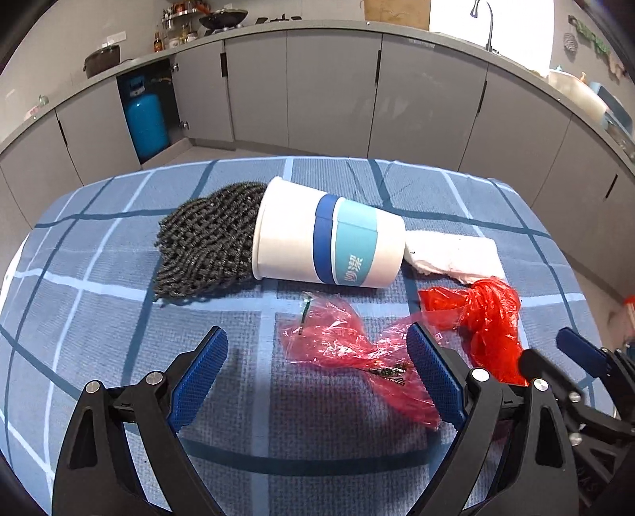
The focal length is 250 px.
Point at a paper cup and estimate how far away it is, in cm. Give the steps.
Position in the image: (312, 235)
Edges: (255, 226), (404, 245)
Size in pixels = √((404 - 255)² + (245 - 226)²) = 150 px
Actual size ≈ 8.8 cm
Depth = focal length · actual size / size in pixels = 250 · 8.8 / 150 = 14.7 cm
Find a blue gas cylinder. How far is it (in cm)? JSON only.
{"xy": [144, 117], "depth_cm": 109.9}
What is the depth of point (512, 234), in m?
0.229
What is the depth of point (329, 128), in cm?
105.8
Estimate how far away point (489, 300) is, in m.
0.130
